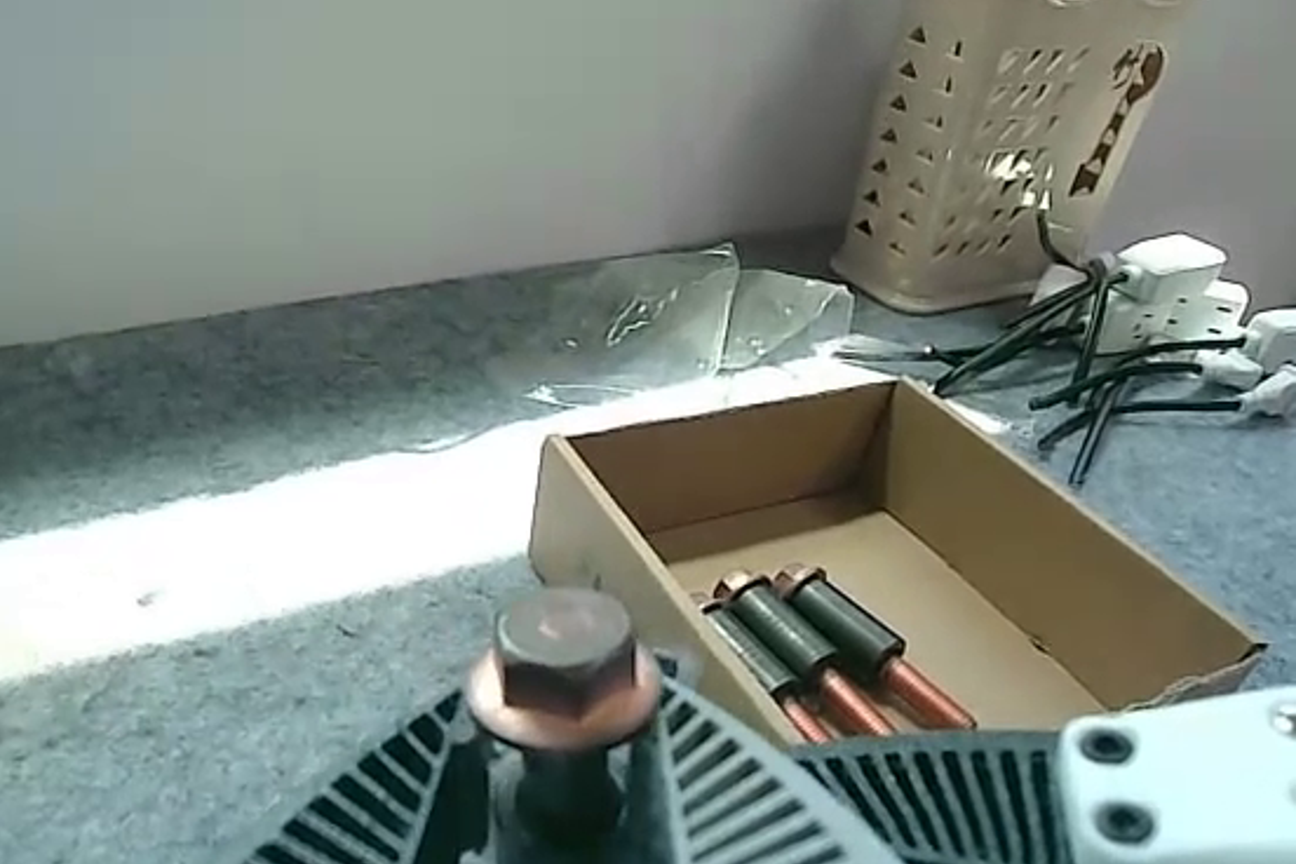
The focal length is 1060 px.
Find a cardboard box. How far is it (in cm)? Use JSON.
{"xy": [1043, 621], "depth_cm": 34.9}
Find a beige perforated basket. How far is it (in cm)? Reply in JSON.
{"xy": [1017, 97], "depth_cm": 50.4}
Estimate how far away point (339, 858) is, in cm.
10.0
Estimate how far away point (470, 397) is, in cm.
46.4
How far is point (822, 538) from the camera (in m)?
0.400
